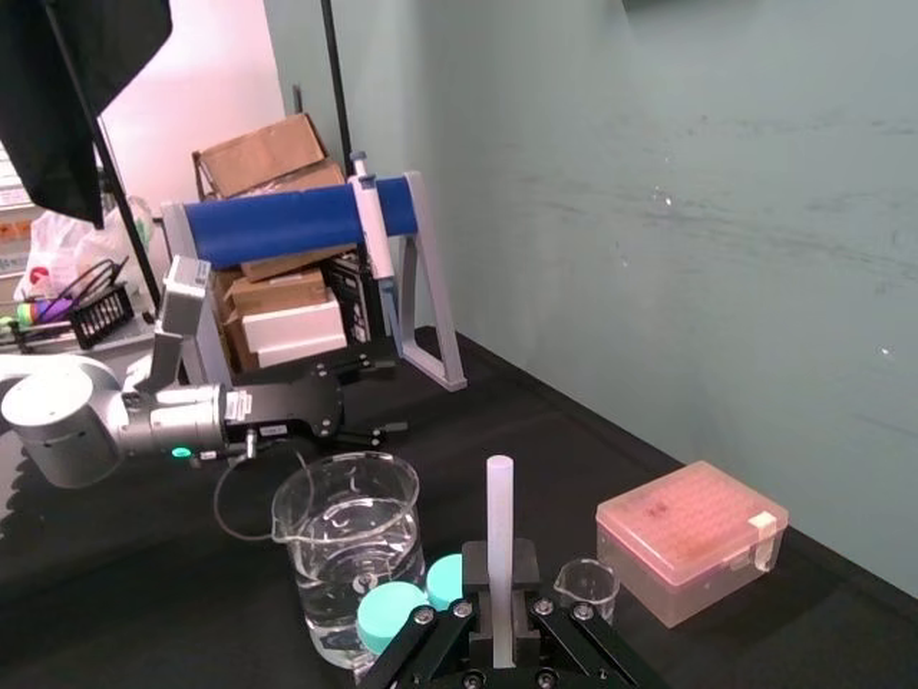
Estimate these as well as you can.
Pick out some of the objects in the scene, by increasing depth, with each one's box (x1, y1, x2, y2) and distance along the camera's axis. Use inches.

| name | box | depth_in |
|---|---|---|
| turquoise cap | [357, 581, 427, 655] | 10.6 |
| turquoise cap | [426, 554, 463, 611] | 11.2 |
| small glass beaker | [273, 452, 425, 669] | 15.2 |
| small glass beaker | [554, 558, 620, 624] | 15.4 |
| black plastic basket | [69, 283, 133, 350] | 47.6 |
| white plastic bag | [75, 197, 155, 293] | 50.1 |
| white plastic bag | [14, 211, 93, 300] | 51.2 |
| cardboard box | [192, 113, 327, 200] | 67.5 |
| cardboard box | [225, 268, 326, 316] | 70.2 |
| cardboard box | [257, 333, 347, 367] | 70.7 |
| cardboard box | [241, 290, 344, 353] | 71.1 |
| cardboard box | [240, 159, 346, 197] | 71.1 |
| cardboard box | [241, 245, 353, 281] | 72.6 |
| cardboard box | [211, 268, 242, 323] | 85.1 |
| cardboard box | [221, 313, 260, 373] | 88.0 |

